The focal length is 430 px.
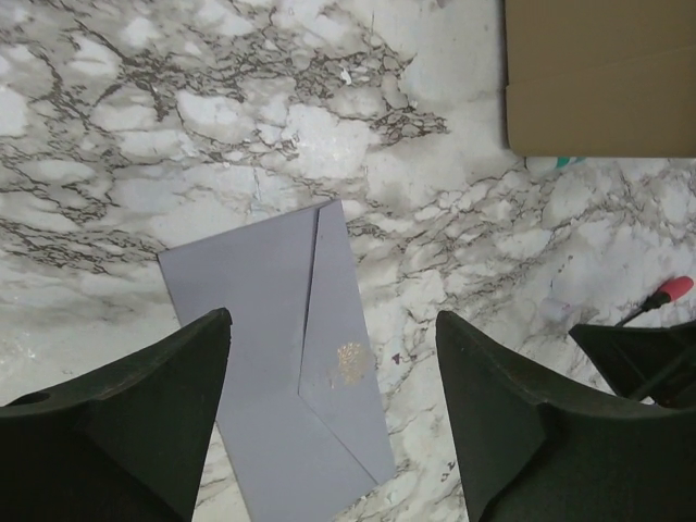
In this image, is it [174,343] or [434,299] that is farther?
[434,299]

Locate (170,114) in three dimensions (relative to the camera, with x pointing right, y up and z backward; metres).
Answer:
(-0.089, 0.074, -0.207)

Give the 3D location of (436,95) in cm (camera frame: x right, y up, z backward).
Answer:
(5.9, 11.9, -29.6)

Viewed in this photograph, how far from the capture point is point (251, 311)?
24.8cm

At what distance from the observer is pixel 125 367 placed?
0.305ft

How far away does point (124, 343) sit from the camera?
8.43 inches

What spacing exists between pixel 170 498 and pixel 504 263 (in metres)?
0.327

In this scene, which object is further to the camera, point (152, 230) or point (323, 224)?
point (323, 224)

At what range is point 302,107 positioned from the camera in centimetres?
24.4

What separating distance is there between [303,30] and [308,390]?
218 millimetres

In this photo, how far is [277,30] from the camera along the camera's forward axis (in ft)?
0.750

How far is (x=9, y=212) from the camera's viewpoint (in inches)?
7.10

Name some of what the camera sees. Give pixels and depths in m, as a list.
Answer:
- envelope (273,359): 0.262 m

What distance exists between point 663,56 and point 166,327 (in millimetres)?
302

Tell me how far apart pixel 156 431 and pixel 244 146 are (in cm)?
17.1

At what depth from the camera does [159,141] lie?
20.7 cm

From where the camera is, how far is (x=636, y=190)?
1.568 feet

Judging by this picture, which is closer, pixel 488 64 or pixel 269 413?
pixel 269 413
